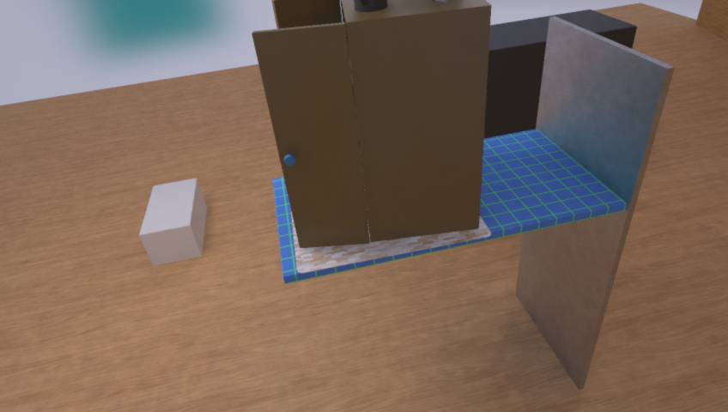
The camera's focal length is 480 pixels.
Prompt: Distance from the spot at (360, 209) to the spot at (360, 370)?
[A] 5.9 ft
[B] 3.4 ft
[C] 2.0 ft
Response: [B] 3.4 ft

Prompt: How far does the spot at (300, 185) lie from the point of view of this shot?
[A] 6.3 ft
[B] 4.0 ft
Response: [B] 4.0 ft

Prompt: Which has the larger distance to the camera, the spot at (360, 209) or the spot at (360, 370)?
[A] the spot at (360, 209)
[B] the spot at (360, 370)
Response: [B] the spot at (360, 370)

Prompt: So how far away from us is the spot at (373, 123) in this picture?
[A] 3.7 ft
[B] 12.1 ft
[C] 5.5 ft
[D] 8.2 ft
Response: [A] 3.7 ft

Prompt: Find out if the spot at (125, 354) is farther than 3.1 ft from the camera
[A] No
[B] Yes
Response: [B] Yes

Prompt: Compute the depth of the spot at (307, 372) in camera coordinates.
[A] 6.7 ft
[B] 12.2 ft
Response: [A] 6.7 ft

Prompt: what depth is the spot at (494, 37) at
[A] 16.2 ft
[B] 8.0 ft
Response: [B] 8.0 ft

Prompt: What's the straight distance from the spot at (307, 372) over to the spot at (300, 185)?
[A] 6.0 ft
[B] 1.4 ft
[C] 2.3 ft
[D] 3.7 ft
Response: [D] 3.7 ft

